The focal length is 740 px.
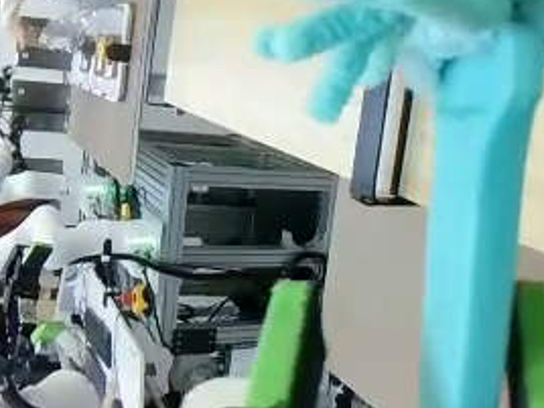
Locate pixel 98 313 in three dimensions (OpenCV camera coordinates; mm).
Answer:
(-692, 435, 2836)

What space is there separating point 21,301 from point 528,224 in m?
0.647

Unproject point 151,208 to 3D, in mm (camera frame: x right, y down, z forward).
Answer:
(-406, 16, 2436)

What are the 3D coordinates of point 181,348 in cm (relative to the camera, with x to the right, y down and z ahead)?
(-31.7, 49.4, 248.2)

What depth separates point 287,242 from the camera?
8.601ft

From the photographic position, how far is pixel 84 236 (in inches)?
90.12

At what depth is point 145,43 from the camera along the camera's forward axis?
2085 mm

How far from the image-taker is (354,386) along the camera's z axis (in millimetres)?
1033

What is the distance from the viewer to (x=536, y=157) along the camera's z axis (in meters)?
0.267

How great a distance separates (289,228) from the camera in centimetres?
266.7

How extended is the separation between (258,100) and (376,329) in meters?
0.560

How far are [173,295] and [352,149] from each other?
2001 millimetres

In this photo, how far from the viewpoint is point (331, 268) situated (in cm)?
109.4

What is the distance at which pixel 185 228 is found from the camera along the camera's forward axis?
2550 mm

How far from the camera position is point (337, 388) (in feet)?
8.946
